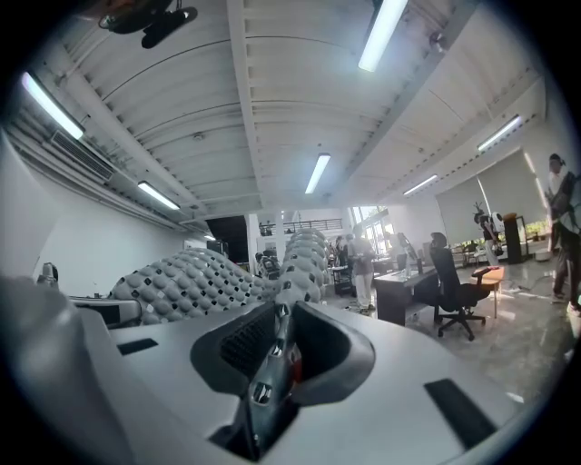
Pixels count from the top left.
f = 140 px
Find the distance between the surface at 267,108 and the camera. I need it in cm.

About 122 centimeters.

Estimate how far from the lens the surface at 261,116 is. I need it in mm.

About 1321 millimeters.

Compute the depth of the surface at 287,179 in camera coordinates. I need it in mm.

About 2769 millimeters.

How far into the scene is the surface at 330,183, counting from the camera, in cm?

About 312 centimeters.

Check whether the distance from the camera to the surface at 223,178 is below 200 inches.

Yes.

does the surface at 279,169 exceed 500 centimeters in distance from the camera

No.

